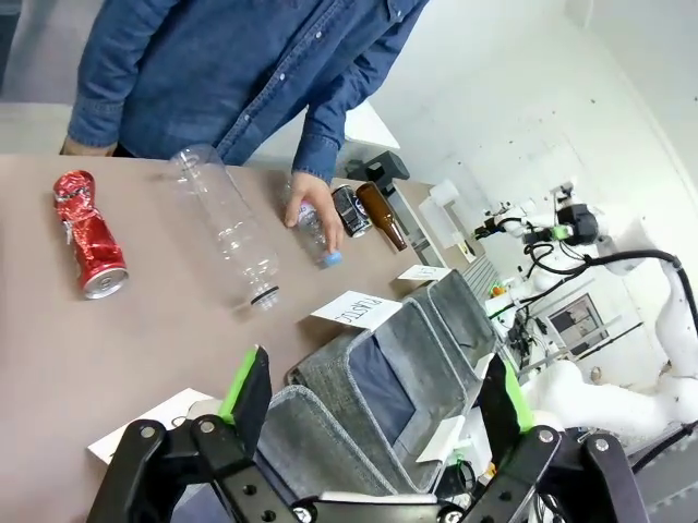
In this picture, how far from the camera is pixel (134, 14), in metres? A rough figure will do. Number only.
0.35
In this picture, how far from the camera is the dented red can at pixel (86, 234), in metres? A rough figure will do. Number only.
0.33
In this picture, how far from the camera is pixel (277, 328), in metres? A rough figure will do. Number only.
0.54
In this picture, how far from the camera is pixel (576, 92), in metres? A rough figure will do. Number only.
2.75
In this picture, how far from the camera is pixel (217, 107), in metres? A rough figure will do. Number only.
0.56
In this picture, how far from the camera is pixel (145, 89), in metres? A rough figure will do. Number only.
0.48
